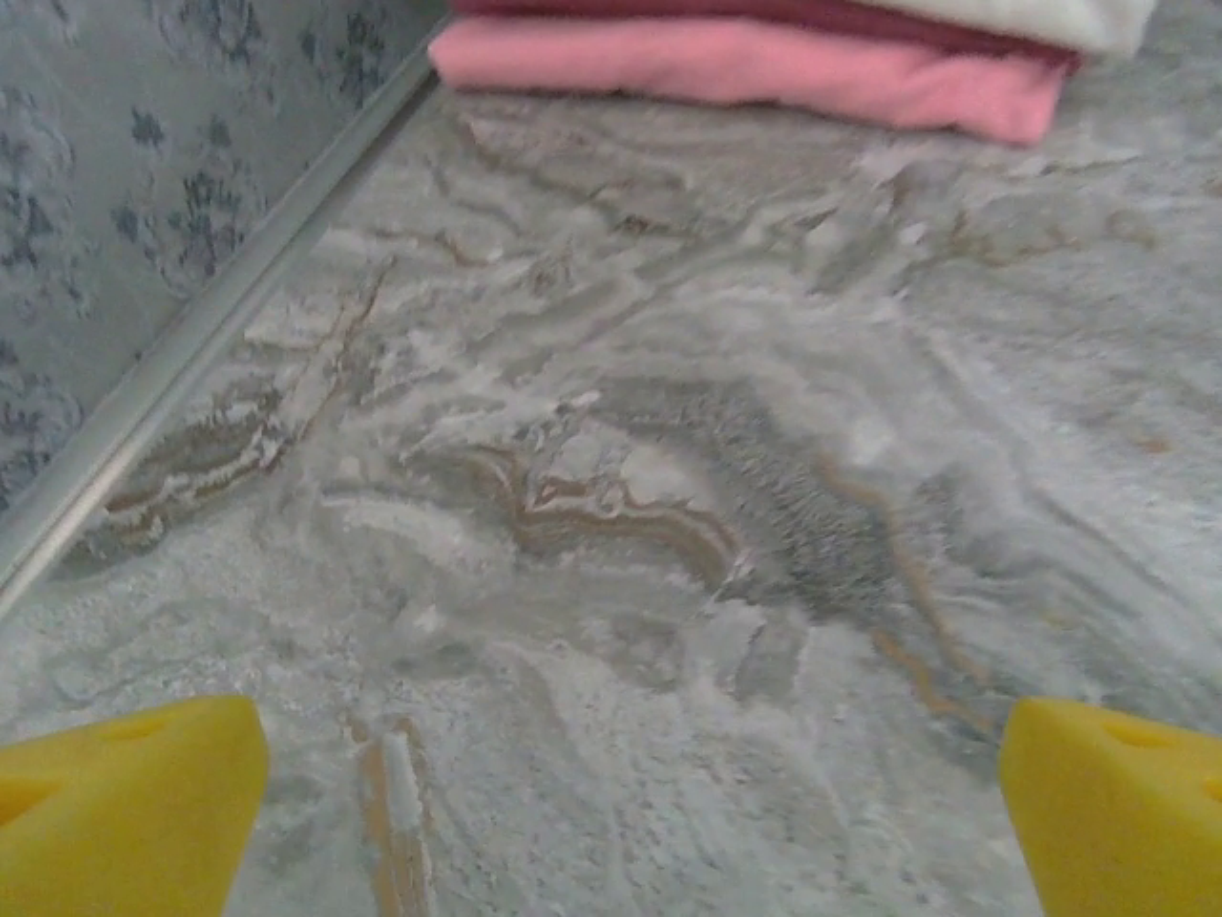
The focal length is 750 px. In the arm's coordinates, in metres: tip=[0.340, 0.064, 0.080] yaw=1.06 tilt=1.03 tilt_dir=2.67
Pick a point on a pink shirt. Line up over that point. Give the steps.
Pink shirt: at (764, 69)
Where the gripper would land: (651, 819)
Gap right in the picture ≈ 0.041 m
Gap up in the picture ≈ 0.218 m
Picture right, in the arm's axes = (cos(yaw), sin(yaw)) = (cos(1.06), sin(1.06)) = (0.489, 0.872)
Picture up, in the arm's axes = (-sin(yaw), cos(yaw)) = (-0.872, 0.489)
Move = gap right × picture right + gap up × picture up = 0.041 × (0.489, 0.872) + 0.218 × (-0.872, 0.489) = (-0.170, 0.142) m
New position = tip + move = (0.340, 0.064) + (-0.170, 0.142) = (0.170, 0.206) m
Length of the move = √((-0.170)² + 0.142²) = 0.222 m
Lined up to begin with (within 0.02 m)? 0.222 ≥ 0.02, so no
